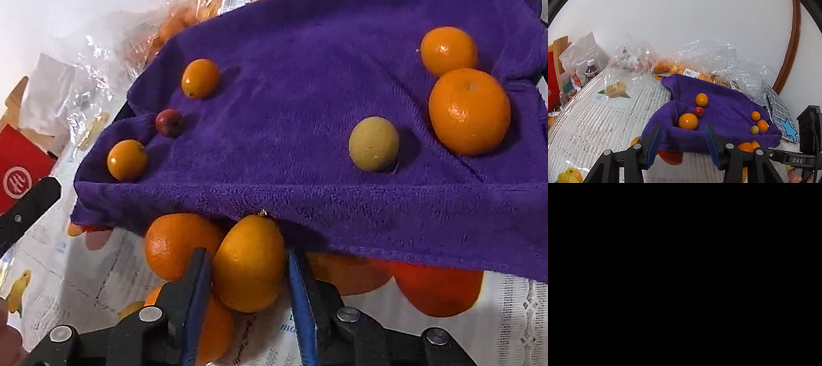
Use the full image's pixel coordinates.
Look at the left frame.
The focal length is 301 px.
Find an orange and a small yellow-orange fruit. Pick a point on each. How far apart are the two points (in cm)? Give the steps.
Orange: pixel (179, 245), depth ≈ 12.9 cm
Small yellow-orange fruit: pixel (249, 262), depth ≈ 11.0 cm
Difference in the image plane ≈ 3.1 cm
Depth difference = 12.9 − 11.0 = 1.9 cm
Distance = √(difference in the image plane² + depth difference²) = √(3.1² + 1.9²) = 3.6 cm
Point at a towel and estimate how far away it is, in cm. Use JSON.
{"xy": [340, 67], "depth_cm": 18.5}
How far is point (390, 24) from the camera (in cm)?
18.6
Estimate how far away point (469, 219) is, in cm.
7.7
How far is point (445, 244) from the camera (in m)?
0.091
